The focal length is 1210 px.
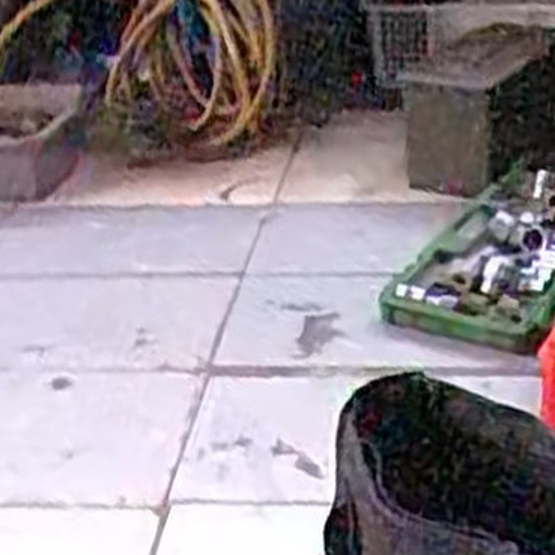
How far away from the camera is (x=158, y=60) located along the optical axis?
1943mm

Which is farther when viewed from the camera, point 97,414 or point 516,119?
point 516,119

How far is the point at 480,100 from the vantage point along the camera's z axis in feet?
6.29

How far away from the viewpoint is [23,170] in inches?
74.54

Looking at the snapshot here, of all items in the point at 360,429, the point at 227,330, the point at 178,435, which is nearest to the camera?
the point at 360,429

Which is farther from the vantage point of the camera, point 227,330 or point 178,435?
point 227,330

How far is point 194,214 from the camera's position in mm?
1758

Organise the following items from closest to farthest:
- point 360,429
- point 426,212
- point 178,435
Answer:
point 360,429
point 178,435
point 426,212

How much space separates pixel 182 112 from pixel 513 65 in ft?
1.78

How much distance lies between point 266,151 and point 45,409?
63.0 cm

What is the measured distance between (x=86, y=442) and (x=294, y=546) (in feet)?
0.91

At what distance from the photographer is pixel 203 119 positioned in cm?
195.4

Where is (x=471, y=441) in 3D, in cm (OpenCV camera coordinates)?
(15.9, 13.5, 99.0)

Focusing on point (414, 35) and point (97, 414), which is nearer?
point (97, 414)

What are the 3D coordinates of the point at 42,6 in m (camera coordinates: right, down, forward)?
(-0.374, -0.433, 1.958)

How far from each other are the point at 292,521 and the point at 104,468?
0.706 feet

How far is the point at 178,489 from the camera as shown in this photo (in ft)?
4.07

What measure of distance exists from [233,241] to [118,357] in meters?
0.30

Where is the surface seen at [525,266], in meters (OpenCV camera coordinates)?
(0.306, -0.013, 1.477)

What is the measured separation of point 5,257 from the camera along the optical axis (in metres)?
1.62

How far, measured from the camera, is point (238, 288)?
1.54 metres

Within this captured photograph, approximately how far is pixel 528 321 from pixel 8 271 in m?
0.67

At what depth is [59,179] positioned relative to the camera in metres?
1.90
